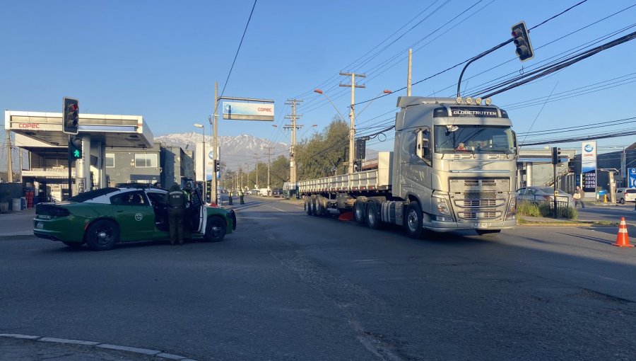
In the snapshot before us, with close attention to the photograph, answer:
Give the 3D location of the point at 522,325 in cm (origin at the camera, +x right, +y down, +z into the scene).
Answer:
(237, 167, 593)

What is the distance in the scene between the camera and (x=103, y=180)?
121 feet

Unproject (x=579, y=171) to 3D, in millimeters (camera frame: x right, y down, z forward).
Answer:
(25881, -876, 50719)

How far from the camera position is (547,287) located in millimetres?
7996

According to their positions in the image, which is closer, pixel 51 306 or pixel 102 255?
pixel 51 306

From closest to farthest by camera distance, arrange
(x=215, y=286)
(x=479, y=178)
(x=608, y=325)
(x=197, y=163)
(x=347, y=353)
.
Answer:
(x=347, y=353)
(x=608, y=325)
(x=215, y=286)
(x=479, y=178)
(x=197, y=163)

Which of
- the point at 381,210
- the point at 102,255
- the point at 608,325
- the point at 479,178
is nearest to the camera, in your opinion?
the point at 608,325

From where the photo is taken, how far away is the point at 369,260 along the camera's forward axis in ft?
34.6

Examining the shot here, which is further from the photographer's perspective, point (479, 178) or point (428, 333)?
point (479, 178)

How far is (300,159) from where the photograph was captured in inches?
2322

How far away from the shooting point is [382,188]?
1722 centimetres

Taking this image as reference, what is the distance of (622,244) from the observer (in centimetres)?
1329

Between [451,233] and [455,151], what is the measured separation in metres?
4.19

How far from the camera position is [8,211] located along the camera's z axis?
3100cm

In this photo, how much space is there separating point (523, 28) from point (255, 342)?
1324cm

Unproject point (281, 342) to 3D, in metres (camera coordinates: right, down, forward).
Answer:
(-0.38, 1.67, 5.28)

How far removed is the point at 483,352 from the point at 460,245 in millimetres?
8657

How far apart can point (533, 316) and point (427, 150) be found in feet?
25.6

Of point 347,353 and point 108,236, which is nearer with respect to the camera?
point 347,353

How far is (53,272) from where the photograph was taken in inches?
358

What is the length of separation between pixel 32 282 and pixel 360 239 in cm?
857

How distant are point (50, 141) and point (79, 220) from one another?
30.7m

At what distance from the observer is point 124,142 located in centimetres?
3703
